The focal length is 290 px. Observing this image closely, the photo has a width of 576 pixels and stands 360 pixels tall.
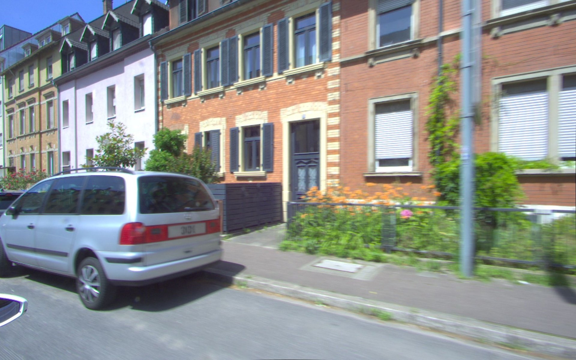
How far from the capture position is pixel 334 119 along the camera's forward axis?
8.91 m

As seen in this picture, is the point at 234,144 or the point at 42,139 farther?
the point at 42,139

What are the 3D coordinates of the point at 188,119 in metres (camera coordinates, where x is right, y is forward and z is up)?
(-4.29, 12.63, 2.72)

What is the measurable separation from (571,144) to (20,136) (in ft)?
104

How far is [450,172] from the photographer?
22.5 feet

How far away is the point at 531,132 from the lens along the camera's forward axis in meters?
6.46

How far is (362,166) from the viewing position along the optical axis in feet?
27.8

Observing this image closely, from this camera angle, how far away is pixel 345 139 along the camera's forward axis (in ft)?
28.7

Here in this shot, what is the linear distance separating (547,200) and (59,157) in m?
24.6

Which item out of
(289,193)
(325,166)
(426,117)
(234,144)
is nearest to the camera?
(426,117)

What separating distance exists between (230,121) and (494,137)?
839 cm

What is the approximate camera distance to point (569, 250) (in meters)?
4.33

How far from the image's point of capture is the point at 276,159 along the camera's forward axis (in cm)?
1016

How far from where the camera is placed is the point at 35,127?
22.2 m

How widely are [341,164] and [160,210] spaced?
20.1ft

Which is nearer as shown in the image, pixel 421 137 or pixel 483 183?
pixel 483 183

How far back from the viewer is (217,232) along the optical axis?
461cm

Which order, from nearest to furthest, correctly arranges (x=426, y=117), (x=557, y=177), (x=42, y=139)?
(x=557, y=177) → (x=426, y=117) → (x=42, y=139)

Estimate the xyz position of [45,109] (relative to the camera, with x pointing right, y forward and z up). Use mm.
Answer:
(-17349, 21007, 5192)

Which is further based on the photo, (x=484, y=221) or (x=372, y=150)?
(x=372, y=150)

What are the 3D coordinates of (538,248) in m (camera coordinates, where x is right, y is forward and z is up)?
(3.69, 4.34, -0.89)

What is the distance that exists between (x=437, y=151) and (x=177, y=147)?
8868 millimetres

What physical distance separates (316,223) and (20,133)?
27.9 m
